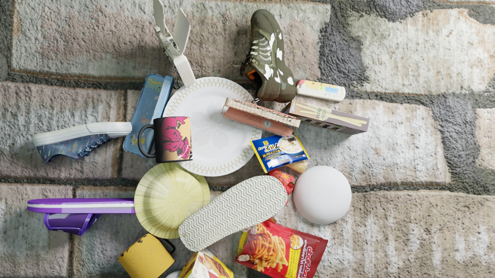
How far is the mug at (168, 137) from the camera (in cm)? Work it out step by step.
Edges: (137, 139), (191, 139)
Physical size across the line of sight ≈ 12.1 cm
Size in the image = 191 - 137 = 54 px
Focal length ≈ 350 px
Distance from the camera = focal length · physical size / size in the image = 350 · 12.1 / 54 = 78.4 cm
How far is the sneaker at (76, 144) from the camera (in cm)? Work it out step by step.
Edges: (37, 150), (131, 131)
Physical size across the line of sight ≈ 23.0 cm
Size in the image = √((131 - 37)² + (150 - 131)²) = 96 px
Distance from the camera = focal length · physical size / size in the image = 350 · 23.0 / 96 = 83.9 cm
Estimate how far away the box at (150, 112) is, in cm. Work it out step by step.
Edges: (161, 76), (134, 153)
Physical size across the line of sight ≈ 20.0 cm
Size in the image = √((161 - 134)² + (153 - 76)²) = 82 px
Distance from the camera = focal length · physical size / size in the image = 350 · 20.0 / 82 = 85.4 cm
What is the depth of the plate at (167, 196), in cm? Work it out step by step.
Edges: (200, 175), (150, 233)
Physical size across the line of sight ≈ 18.0 cm
Size in the image = √((200 - 150)² + (233 - 175)²) = 77 px
Distance from the camera = focal length · physical size / size in the image = 350 · 18.0 / 77 = 81.8 cm
